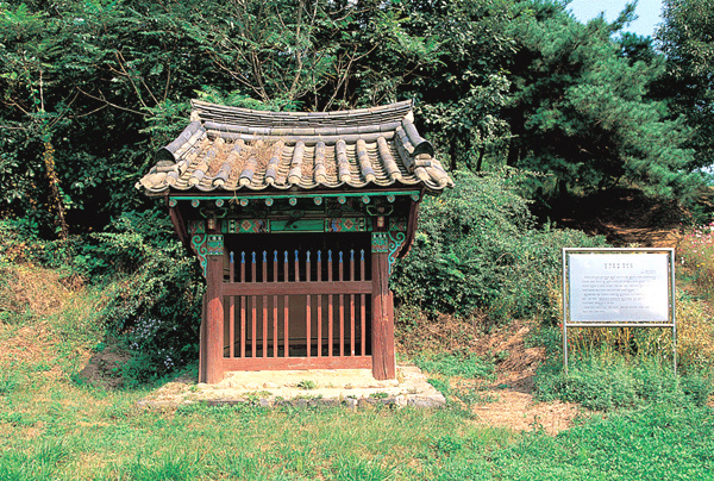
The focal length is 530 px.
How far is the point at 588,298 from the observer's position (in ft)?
23.4

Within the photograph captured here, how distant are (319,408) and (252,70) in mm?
9874

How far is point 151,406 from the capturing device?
20.5ft

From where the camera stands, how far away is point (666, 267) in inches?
279

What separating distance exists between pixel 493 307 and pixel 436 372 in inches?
113

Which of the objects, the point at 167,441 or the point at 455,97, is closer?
the point at 167,441

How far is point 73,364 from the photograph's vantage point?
356 inches

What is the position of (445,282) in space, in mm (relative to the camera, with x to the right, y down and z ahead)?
(1900, 905, 11438)

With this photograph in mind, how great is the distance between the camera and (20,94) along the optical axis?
12812 millimetres

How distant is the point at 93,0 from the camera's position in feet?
38.9

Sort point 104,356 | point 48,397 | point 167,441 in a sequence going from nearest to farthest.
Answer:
point 167,441, point 48,397, point 104,356

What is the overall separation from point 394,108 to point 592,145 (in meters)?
8.64

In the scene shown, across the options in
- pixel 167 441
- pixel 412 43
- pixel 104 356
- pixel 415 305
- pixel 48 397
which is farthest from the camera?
pixel 412 43

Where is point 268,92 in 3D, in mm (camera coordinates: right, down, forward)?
(-2312, -3863, 13914)

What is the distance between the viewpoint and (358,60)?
14906 mm

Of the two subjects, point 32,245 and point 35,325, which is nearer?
point 35,325

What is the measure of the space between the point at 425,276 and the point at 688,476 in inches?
282

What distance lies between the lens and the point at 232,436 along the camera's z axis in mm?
5266

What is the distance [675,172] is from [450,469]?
42.5ft

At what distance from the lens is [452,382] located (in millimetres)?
8555

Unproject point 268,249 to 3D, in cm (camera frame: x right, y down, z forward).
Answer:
(-148, 15, 891)

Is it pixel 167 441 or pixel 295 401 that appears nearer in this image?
pixel 167 441

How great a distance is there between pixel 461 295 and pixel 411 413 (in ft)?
18.4
